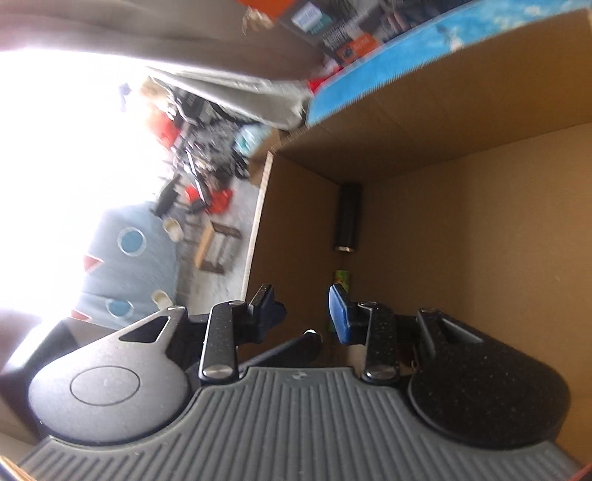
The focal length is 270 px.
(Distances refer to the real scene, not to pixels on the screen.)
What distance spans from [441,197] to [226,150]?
1.752 m

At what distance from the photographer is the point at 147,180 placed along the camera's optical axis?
2076 millimetres

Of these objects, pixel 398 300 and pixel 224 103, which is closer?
pixel 398 300

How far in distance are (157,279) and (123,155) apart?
1077 mm

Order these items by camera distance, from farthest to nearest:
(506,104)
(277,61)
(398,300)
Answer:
(277,61) > (398,300) > (506,104)

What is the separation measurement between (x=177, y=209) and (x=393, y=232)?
219.1 cm

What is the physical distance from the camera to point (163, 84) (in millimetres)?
1854

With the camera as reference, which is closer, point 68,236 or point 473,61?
point 473,61

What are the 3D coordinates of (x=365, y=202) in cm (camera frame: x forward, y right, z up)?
(32.3, 7.9, 2.8)

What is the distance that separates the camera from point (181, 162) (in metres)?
1.821

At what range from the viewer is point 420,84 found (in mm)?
167

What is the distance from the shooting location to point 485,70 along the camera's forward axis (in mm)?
132

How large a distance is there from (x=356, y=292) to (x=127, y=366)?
27.2 cm

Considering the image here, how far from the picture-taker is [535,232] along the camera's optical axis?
16.2 cm

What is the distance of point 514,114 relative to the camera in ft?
0.512

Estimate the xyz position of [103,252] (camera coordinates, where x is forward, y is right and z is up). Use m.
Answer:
(1.798, -1.546, -0.215)

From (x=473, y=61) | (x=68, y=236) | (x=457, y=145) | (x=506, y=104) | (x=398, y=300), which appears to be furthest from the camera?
(x=68, y=236)

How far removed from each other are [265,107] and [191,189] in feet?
3.119

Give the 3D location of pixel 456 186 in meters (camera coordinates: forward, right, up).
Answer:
(0.234, 0.150, 0.037)

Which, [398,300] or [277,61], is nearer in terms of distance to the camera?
[398,300]

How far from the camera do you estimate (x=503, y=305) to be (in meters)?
0.170

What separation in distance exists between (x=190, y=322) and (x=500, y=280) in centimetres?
22.2

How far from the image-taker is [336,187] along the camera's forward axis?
337 mm
